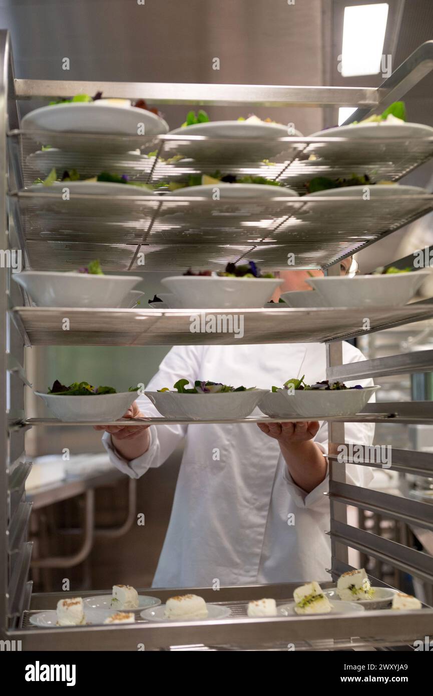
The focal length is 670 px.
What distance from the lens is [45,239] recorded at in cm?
112

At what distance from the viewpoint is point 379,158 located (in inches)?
41.8

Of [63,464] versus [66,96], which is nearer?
[66,96]

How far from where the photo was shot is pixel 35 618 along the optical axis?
1.01 m

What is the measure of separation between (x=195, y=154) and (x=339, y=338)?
0.56 metres

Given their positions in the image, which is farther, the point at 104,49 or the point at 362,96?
the point at 104,49

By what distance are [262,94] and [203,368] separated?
86cm

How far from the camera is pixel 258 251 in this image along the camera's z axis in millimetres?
1246

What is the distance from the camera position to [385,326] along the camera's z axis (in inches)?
47.4

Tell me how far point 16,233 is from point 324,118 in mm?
1316

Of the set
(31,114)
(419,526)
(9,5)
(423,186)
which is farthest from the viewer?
(423,186)

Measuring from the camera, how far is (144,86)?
108cm

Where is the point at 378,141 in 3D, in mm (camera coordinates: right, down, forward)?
(236, -300, 981)

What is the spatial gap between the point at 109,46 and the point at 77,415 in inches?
43.4

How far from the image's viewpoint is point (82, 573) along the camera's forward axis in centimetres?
326

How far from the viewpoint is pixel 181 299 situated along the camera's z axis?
3.25 feet

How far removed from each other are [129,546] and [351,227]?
2.54 meters

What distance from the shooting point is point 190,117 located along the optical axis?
976 millimetres

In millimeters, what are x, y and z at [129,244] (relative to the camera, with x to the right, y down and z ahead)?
(-150, -178, 1155)

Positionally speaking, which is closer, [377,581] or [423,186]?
[377,581]

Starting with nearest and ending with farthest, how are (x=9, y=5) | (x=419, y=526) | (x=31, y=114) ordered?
(x=31, y=114), (x=419, y=526), (x=9, y=5)

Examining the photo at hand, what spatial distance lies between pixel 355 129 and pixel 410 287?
246mm

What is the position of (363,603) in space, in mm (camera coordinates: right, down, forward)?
(234, 406, 1072)
